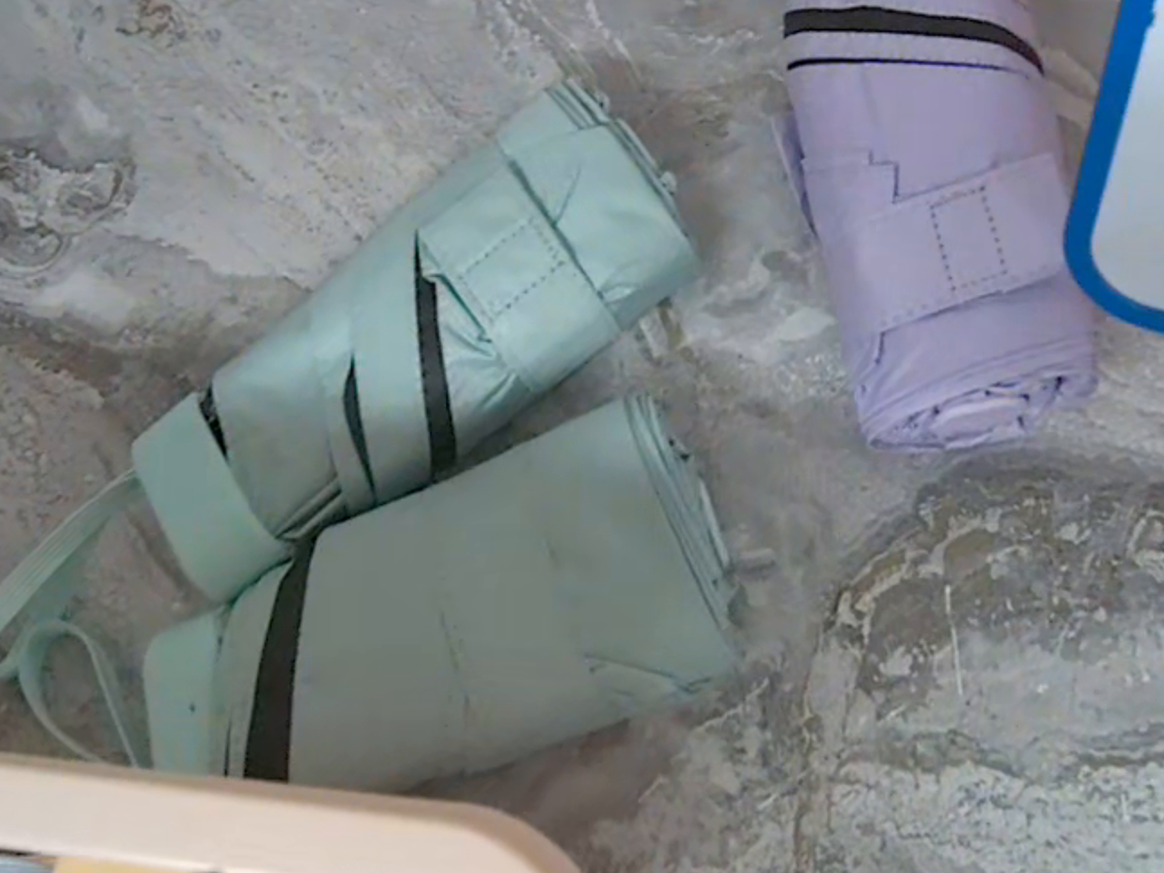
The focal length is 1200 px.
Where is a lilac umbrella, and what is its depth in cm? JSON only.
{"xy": [923, 175], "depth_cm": 32.5}
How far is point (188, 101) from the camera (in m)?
0.420
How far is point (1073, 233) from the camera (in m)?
0.252
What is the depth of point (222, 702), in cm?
31.5
